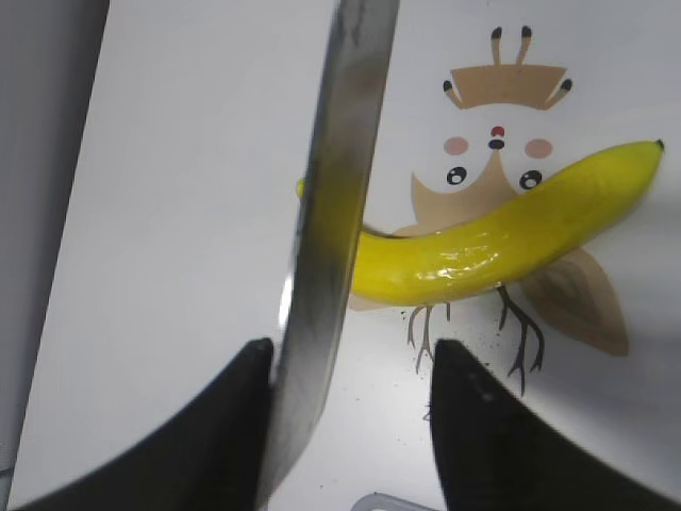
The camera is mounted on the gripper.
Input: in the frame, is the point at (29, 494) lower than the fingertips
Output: Yes.
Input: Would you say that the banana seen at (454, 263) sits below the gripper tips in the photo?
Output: No.
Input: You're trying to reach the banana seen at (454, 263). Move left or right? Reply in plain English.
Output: Looks like right.
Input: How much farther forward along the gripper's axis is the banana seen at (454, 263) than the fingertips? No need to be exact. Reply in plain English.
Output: 13 cm.
